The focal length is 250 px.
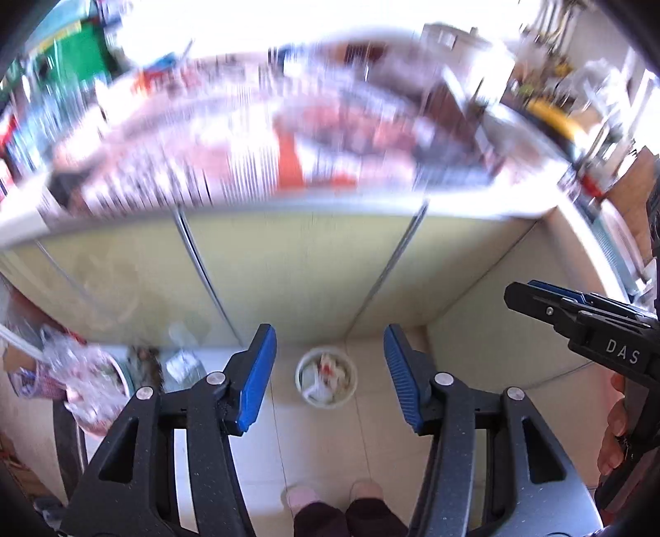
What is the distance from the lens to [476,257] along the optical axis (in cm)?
53.2

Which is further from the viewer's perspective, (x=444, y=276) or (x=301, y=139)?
(x=444, y=276)

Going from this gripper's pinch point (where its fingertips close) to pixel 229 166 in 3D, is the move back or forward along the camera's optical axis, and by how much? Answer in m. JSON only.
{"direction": "forward", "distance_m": 0.102}

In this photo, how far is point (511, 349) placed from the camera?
510 millimetres

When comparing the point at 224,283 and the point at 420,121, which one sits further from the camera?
the point at 224,283

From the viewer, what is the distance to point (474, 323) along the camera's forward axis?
2.163 feet

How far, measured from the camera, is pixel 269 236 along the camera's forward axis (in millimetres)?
377

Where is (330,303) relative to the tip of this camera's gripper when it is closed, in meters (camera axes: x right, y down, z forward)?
(-0.001, 0.056, 0.486)

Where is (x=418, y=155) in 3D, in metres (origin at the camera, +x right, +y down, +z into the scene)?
(0.110, -0.138, 0.283)

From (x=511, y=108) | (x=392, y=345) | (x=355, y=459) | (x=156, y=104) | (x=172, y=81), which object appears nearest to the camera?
(x=392, y=345)

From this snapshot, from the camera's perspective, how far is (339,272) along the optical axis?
0.498 metres

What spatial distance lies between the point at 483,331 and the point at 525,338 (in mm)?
160

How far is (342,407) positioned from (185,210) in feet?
2.584

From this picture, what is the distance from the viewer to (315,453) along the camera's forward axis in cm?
68.8

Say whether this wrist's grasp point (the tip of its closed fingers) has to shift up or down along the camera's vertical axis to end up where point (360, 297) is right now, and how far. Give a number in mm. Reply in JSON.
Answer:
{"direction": "down", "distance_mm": 41}

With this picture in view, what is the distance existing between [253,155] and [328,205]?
13.2 centimetres

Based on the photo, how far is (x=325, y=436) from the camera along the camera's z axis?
726 mm

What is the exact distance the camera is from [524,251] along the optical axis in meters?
0.465

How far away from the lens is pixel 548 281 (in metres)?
0.401

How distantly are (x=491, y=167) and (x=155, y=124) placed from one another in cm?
51.1

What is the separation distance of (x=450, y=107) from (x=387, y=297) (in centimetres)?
47.4

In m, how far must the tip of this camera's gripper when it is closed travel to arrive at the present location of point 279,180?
0.188

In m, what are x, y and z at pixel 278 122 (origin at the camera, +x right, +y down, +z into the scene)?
(-0.066, -0.182, 0.280)

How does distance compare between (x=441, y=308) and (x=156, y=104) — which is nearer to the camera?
(x=156, y=104)

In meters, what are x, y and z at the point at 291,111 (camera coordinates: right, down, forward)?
(-0.055, -0.214, 0.302)

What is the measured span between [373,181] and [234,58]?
2.012 feet

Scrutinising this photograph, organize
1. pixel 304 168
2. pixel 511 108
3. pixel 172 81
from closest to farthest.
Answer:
pixel 304 168 < pixel 172 81 < pixel 511 108
